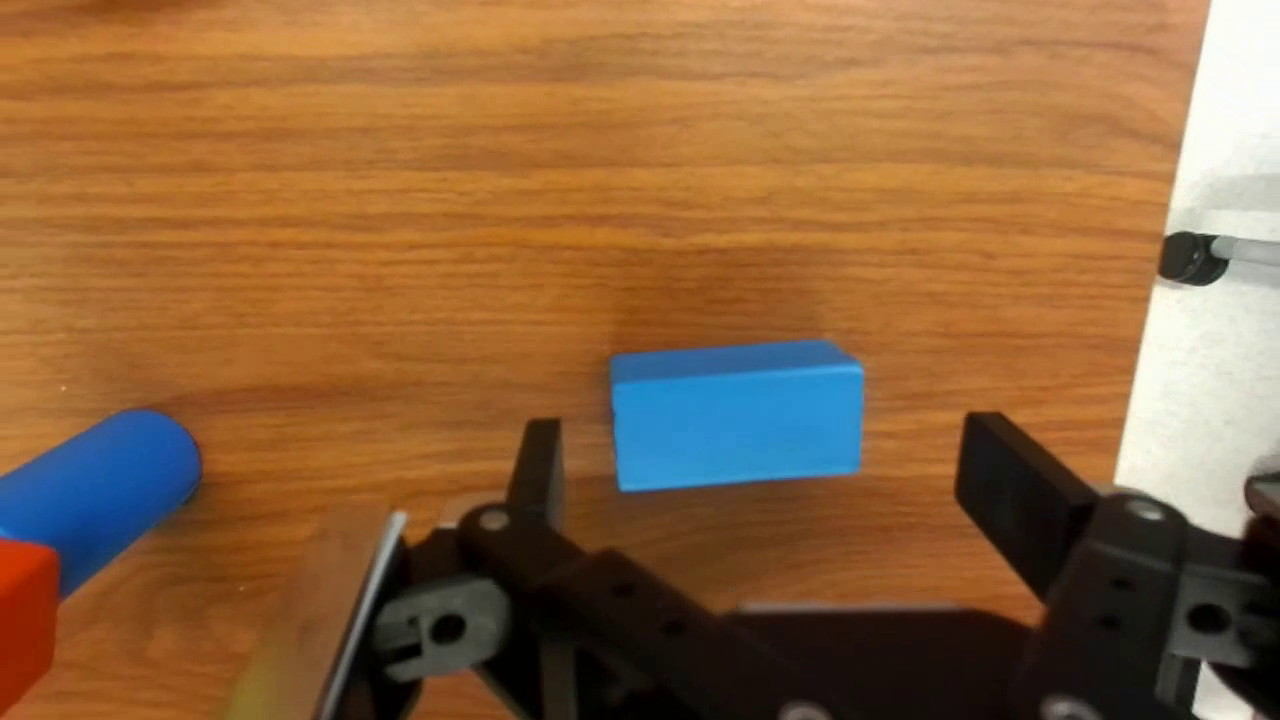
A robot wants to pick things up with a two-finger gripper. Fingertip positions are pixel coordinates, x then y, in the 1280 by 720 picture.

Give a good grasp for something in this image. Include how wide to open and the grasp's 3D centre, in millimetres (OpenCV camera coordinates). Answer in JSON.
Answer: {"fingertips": [[706, 254], [751, 514]], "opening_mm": 76, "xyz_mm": [24, 8, 199]}

